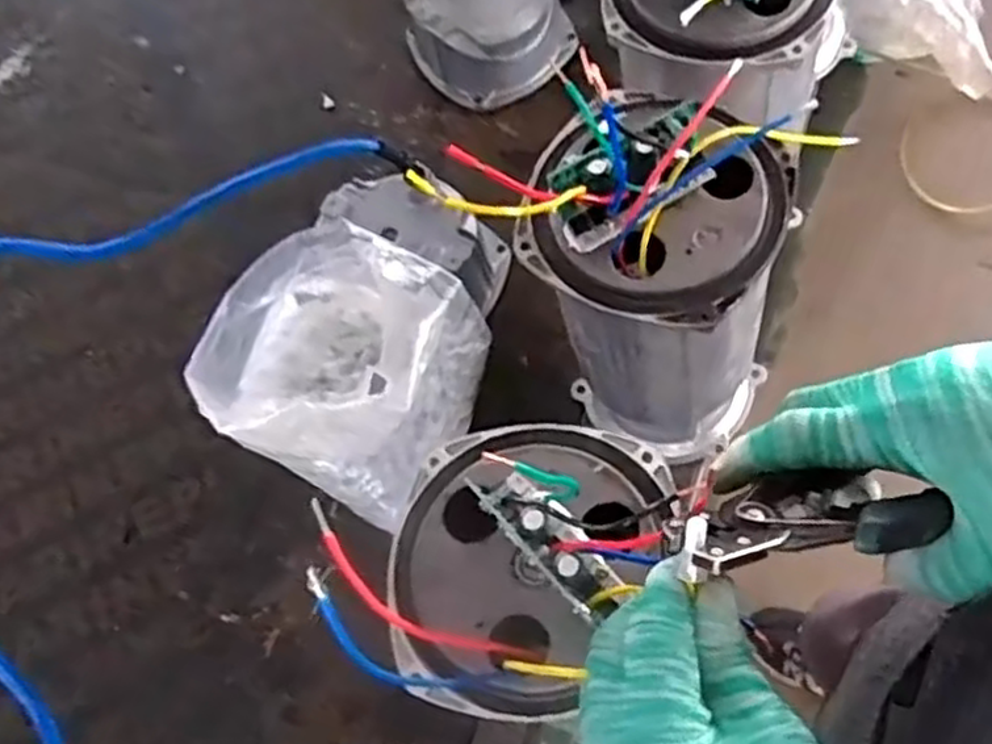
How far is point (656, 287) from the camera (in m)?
0.473
